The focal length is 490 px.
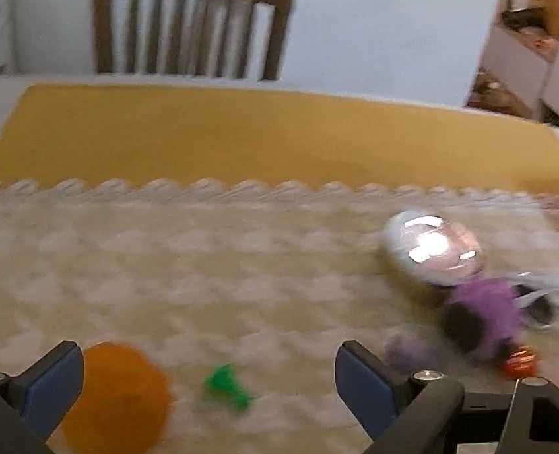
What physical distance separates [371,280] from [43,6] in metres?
1.02

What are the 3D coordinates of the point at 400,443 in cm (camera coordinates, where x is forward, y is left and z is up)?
(7.6, -2.1, -3.6)

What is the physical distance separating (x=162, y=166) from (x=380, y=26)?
3.338 feet

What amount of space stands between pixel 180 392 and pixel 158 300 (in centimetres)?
6.4

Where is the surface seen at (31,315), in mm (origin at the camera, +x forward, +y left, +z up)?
(257, 142, -51)

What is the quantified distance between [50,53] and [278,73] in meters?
0.55

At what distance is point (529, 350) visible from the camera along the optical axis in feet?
0.91

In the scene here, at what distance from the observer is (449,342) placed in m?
0.30

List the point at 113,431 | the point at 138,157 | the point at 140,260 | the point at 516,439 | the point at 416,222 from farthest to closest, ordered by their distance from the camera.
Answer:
1. the point at 138,157
2. the point at 416,222
3. the point at 140,260
4. the point at 113,431
5. the point at 516,439

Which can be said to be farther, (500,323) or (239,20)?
(239,20)

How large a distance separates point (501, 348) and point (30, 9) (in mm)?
1135

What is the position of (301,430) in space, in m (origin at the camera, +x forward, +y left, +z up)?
(0.240, -0.014, -0.104)

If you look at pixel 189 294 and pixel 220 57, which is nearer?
pixel 189 294

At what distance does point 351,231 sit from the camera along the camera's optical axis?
1.207 feet

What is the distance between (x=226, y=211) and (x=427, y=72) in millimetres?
1167

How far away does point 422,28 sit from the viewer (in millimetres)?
1237

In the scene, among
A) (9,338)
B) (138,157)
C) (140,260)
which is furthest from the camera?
(138,157)

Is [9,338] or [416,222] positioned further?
[416,222]

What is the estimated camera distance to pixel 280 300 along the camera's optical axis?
1.000ft

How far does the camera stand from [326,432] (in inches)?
9.49

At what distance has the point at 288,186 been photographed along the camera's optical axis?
394 mm

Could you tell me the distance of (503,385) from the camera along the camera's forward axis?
28.3 cm

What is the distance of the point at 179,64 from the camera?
1.10 m
